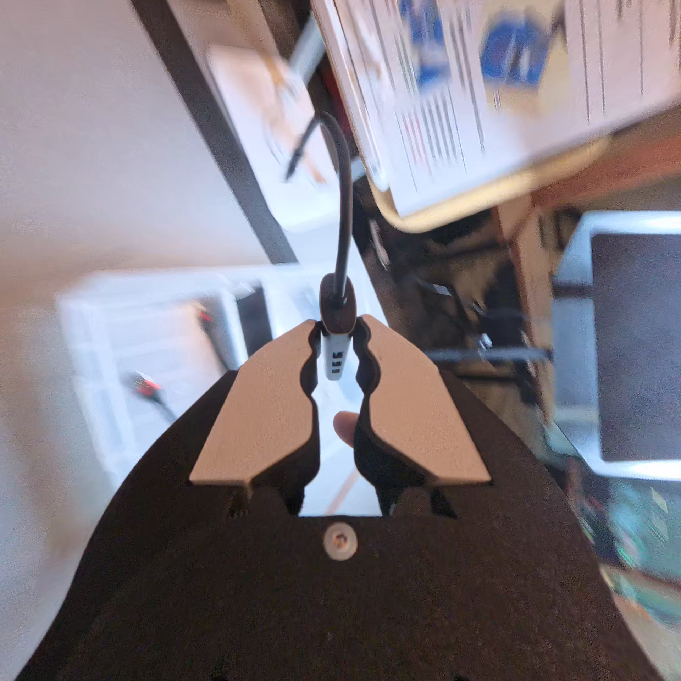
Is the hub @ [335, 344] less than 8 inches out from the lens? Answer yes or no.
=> yes
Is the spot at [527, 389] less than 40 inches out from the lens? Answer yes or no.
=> no
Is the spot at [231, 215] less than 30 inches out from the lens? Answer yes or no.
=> yes
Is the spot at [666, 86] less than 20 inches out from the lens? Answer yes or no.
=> yes
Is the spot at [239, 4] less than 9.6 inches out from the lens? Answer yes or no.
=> no
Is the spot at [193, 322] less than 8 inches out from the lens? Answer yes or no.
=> no
